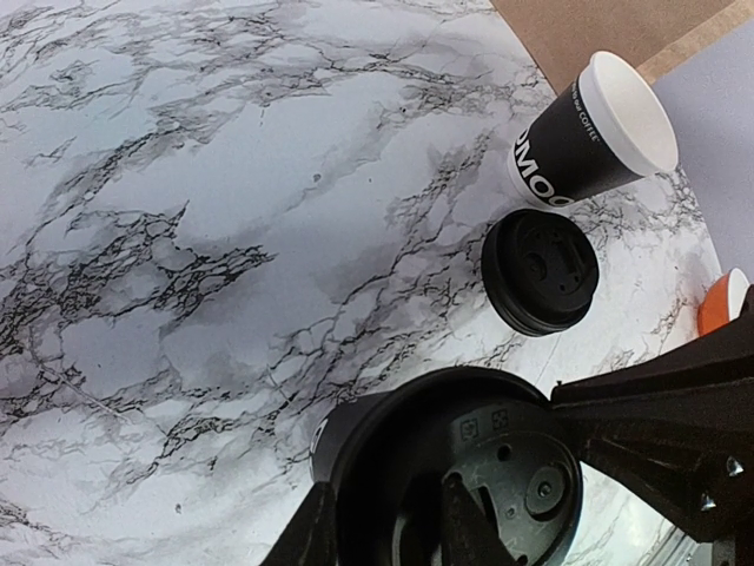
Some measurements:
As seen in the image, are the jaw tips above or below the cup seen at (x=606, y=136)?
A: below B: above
A
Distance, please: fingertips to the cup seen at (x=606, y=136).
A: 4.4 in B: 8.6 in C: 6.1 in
B
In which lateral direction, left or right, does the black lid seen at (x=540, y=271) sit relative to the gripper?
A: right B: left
A
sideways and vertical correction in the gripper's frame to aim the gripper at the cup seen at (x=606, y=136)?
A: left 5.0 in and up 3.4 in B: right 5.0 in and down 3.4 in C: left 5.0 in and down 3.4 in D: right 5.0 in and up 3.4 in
D
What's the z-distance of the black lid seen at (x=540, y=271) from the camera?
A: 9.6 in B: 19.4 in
A
